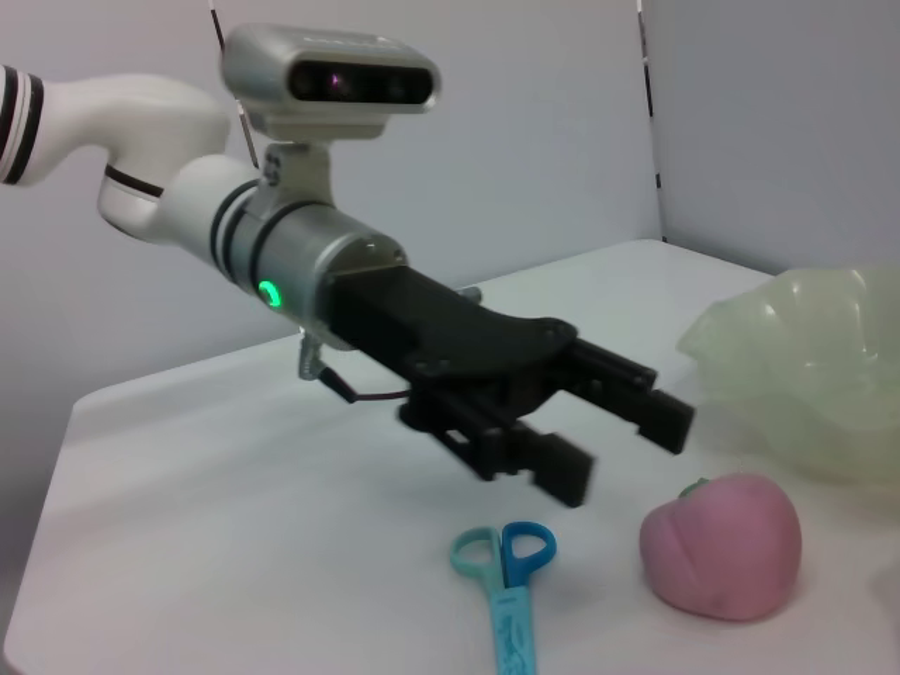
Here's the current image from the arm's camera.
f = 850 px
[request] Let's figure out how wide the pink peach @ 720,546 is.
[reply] 0.065 meters.
